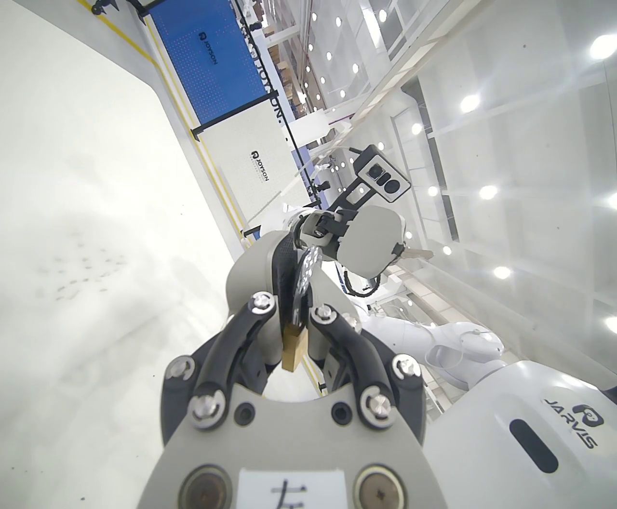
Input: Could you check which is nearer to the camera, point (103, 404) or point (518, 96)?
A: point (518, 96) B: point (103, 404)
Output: B
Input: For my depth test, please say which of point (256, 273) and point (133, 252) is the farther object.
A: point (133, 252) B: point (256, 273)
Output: A
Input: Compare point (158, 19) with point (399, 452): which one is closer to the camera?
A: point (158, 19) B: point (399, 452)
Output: B
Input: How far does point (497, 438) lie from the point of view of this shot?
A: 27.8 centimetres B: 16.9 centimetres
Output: A
